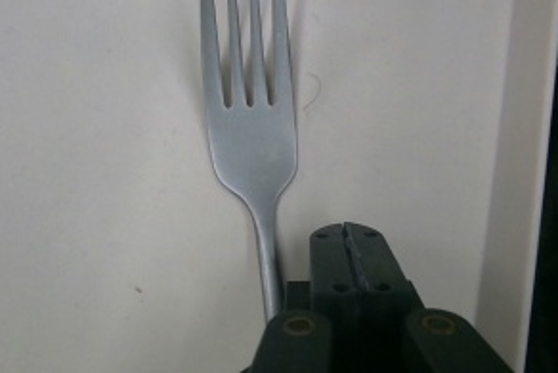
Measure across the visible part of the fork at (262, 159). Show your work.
Real size ≈ 2.3 cm
Edge pixels: (213, 162), (297, 158)
Size in pixels = √((297 − 213)² + (162 − 158)²) = 84 px
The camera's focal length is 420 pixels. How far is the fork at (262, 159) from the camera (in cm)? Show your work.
Distance = focal length × real size ÷ size in pixels = 420 × 2.3 ÷ 84 = 11.5 cm
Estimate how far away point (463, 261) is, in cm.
12.3
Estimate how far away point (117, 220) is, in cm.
10.7
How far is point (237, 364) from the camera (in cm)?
10.9
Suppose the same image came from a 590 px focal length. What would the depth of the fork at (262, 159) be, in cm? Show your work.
Distance = focal length × real size ÷ size in pixels = 590 × 2.3 ÷ 84 = 16.2 cm
